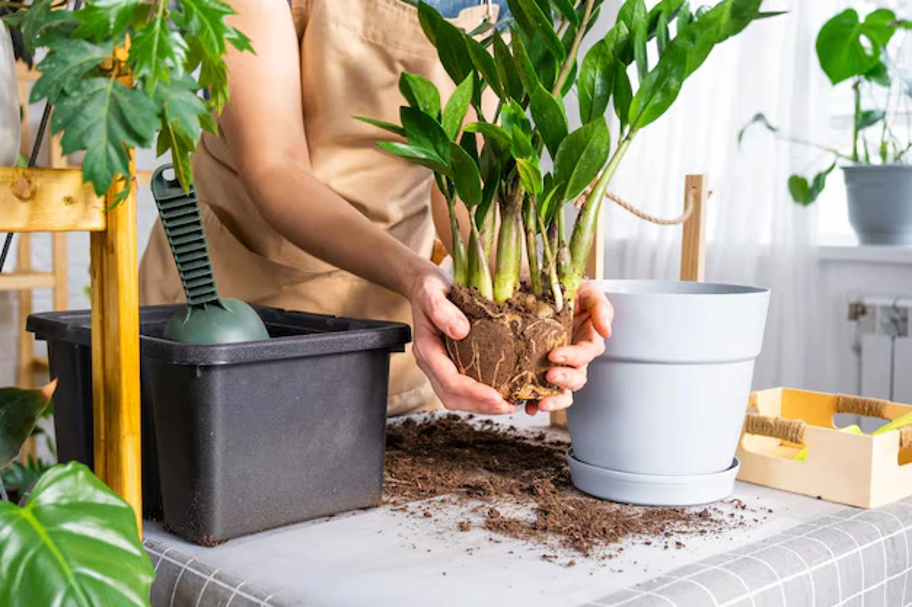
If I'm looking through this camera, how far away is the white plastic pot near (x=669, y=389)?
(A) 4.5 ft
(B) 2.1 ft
A
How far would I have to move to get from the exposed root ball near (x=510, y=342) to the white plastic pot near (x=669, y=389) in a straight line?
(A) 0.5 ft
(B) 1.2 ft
A
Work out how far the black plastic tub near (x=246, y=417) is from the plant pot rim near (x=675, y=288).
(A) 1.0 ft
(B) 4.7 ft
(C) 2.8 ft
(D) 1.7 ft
D
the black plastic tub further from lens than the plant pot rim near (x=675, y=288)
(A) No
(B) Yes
A
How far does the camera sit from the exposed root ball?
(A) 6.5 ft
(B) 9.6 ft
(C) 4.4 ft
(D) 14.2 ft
C
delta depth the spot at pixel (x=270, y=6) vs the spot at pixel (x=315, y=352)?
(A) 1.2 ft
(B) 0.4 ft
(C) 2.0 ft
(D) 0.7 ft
A
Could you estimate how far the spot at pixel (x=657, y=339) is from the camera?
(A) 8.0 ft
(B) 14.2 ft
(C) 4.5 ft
C
